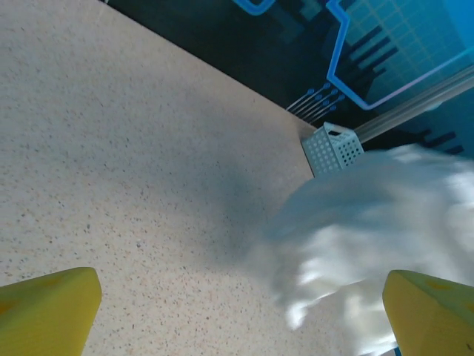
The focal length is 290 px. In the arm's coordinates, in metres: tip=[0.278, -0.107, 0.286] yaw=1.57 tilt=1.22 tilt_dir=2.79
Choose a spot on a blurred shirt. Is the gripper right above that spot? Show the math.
Blurred shirt: pixel (370, 230)
Where the gripper would land: (38, 339)
Offset right in the image ≈ 0.159 m
Offset up in the image ≈ 0.074 m
Image right, in the arm's axes = (cos(yaw), sin(yaw)) = (cos(1.57), sin(1.57)) = (0.001, 1.000)
Image up, in the arm's axes = (-sin(yaw), cos(yaw)) = (-1.000, 0.001)
Move = offset right · image right + offset up · image up = 0.159 · (0.001, 1.000) + 0.074 · (-1.000, 0.001) = (-0.074, 0.159) m
Target = tip + move = (0.278, -0.107) + (-0.074, 0.159) = (0.204, 0.052) m
Distance to move = √((-0.074)² + 0.159²) = 0.175 m
Lined up (within 0.02 m)? 0.175 ≥ 0.02, so no
